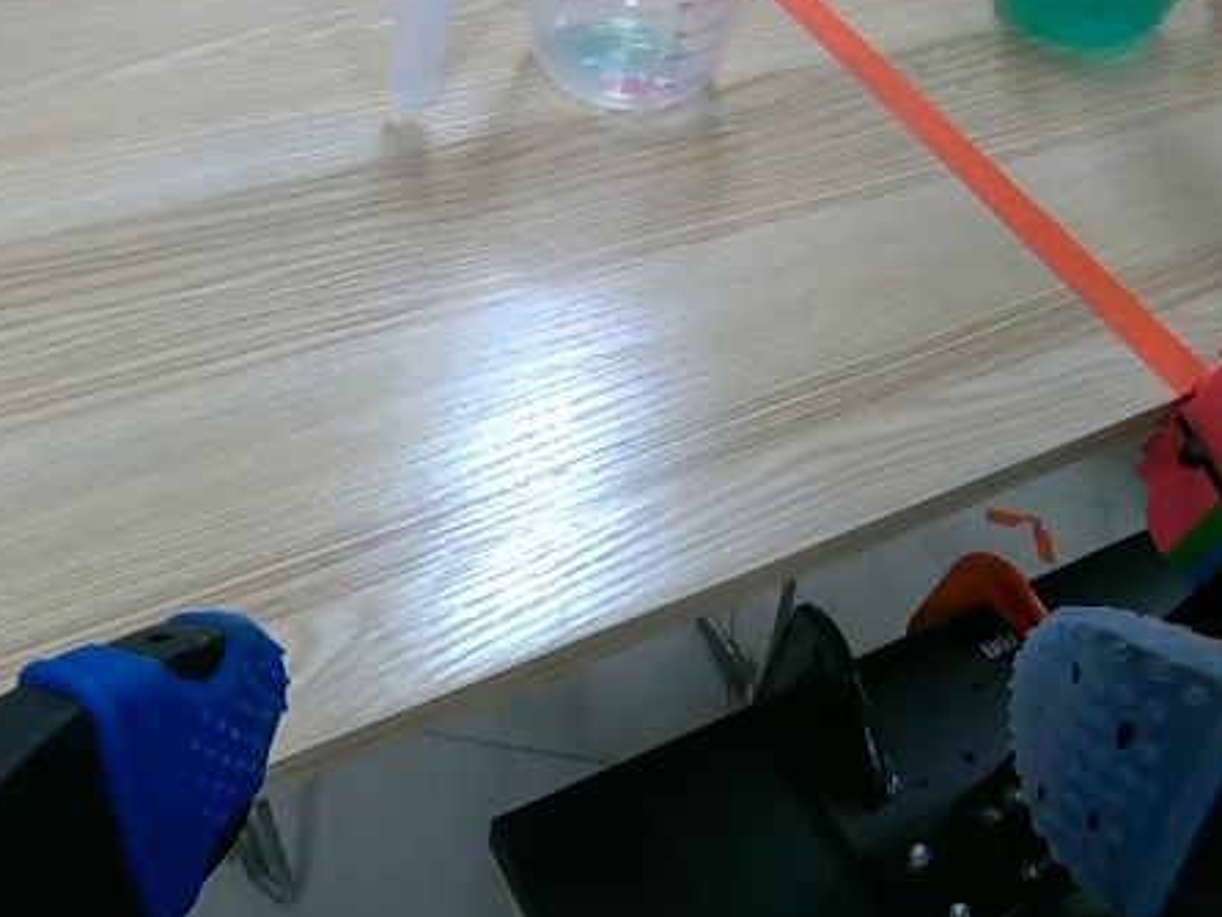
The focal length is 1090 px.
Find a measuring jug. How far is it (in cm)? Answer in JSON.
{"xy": [630, 12], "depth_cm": 37.4}
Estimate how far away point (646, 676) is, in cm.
109.7
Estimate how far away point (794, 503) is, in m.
0.317
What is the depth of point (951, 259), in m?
0.381
